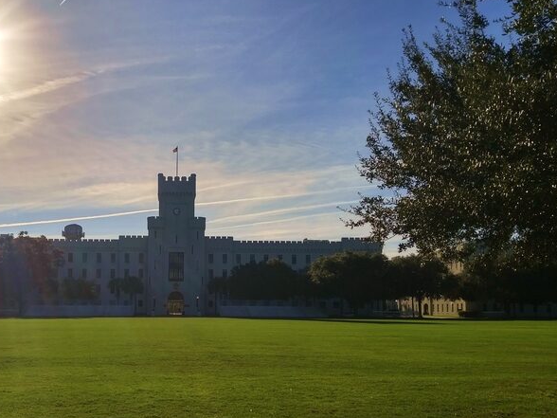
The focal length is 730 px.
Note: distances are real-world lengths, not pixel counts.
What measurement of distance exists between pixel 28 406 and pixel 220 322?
52.0 m

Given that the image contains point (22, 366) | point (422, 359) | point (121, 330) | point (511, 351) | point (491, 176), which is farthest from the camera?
point (121, 330)

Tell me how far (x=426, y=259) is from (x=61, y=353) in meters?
13.1

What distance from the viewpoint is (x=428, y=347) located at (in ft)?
99.0

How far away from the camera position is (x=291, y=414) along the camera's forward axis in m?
12.6

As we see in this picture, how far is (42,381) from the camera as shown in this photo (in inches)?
637

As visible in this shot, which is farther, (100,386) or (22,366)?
(22,366)

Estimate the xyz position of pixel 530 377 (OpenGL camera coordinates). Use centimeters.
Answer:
(637, -429, -1915)

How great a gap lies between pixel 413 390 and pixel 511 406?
2.17 m

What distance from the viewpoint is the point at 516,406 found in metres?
14.4

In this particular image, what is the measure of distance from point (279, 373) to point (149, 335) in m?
20.4

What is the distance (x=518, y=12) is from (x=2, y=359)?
665 inches

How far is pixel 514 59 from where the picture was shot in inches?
567

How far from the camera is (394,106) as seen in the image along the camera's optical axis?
1813 centimetres

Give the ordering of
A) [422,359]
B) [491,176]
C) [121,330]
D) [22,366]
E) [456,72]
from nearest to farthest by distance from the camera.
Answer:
[491,176], [456,72], [22,366], [422,359], [121,330]

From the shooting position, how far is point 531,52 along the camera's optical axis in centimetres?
1455

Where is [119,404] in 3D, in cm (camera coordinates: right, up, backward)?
(-293, -362, -1318)

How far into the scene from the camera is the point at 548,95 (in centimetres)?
1189

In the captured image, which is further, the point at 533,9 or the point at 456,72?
the point at 456,72

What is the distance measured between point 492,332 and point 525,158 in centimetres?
3701

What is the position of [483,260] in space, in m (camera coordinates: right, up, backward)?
(4.75, -1.20, -17.54)

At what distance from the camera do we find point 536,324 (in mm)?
65686

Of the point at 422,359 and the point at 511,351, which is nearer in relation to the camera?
the point at 422,359
